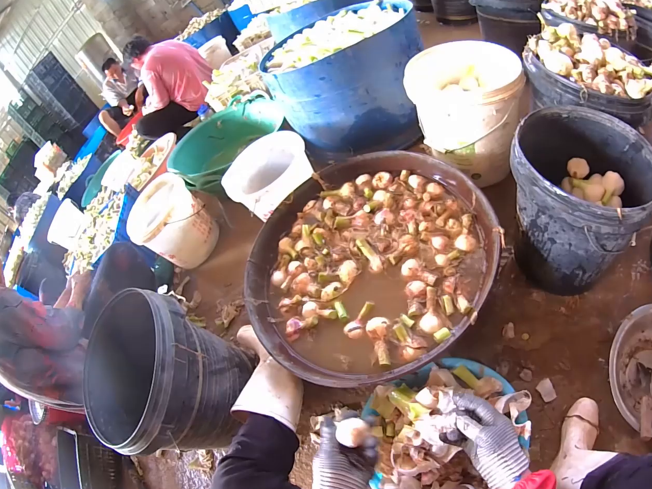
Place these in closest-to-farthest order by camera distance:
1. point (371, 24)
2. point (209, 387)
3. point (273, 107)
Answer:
point (209, 387) < point (371, 24) < point (273, 107)

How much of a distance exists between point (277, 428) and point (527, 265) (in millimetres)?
679

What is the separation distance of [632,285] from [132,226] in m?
1.629

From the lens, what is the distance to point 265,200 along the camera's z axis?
910 millimetres

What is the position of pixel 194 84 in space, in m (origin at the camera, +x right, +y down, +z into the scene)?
(-0.820, -0.952, 1.643)

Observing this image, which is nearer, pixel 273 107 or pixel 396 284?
pixel 396 284

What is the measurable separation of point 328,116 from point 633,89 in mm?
847

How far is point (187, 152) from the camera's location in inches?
55.46

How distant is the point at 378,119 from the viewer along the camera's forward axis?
0.969 meters

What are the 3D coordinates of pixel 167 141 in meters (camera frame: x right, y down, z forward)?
(-0.993, -0.639, 1.744)

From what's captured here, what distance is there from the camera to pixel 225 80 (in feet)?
4.765

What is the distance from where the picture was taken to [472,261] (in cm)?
64.4

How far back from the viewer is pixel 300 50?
1001 millimetres

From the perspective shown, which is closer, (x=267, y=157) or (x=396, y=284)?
(x=396, y=284)

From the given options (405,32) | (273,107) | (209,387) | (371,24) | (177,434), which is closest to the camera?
(177,434)

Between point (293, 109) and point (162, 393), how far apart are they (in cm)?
86.2

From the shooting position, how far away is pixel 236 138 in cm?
149.8

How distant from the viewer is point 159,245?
42.74 inches

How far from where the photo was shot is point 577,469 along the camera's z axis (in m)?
0.325

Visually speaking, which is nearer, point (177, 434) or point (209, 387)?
point (177, 434)

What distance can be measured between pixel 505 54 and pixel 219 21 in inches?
120.03

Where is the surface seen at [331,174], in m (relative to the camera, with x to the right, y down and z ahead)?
(0.012, -0.201, 0.919)

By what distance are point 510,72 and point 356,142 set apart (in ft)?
1.854
